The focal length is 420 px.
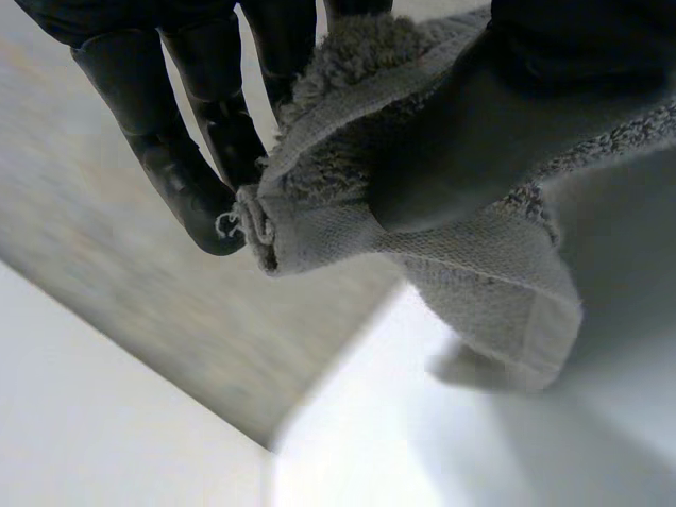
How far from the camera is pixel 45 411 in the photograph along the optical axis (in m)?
0.414

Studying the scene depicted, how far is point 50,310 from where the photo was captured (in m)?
0.538

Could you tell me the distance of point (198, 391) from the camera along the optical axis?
60.8cm

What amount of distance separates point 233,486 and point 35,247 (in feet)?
1.330

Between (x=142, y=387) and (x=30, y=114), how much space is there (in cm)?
38.2

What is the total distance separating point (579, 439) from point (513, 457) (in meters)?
0.044

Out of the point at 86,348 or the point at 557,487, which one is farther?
the point at 86,348

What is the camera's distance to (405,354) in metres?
0.469

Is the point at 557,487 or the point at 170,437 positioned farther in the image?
the point at 170,437

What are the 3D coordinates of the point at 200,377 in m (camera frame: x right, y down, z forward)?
(-0.201, 0.181, 0.606)

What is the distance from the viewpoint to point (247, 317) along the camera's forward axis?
605mm

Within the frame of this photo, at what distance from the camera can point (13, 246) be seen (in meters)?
0.552

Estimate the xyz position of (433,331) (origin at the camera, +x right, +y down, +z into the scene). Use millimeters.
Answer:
(104, 85, 454)

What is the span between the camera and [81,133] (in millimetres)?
547

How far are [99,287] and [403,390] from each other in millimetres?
433

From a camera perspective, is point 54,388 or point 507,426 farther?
point 54,388

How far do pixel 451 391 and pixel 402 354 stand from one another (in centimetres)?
12.5

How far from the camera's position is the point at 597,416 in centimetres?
23.0

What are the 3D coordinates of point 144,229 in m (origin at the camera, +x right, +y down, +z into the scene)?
(-0.266, -0.033, 0.571)

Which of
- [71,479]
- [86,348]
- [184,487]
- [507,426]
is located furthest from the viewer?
[86,348]

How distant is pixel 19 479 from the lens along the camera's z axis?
34.9cm

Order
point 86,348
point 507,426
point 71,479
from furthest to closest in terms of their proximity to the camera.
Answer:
point 86,348, point 71,479, point 507,426

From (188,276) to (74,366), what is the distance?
6.79 inches
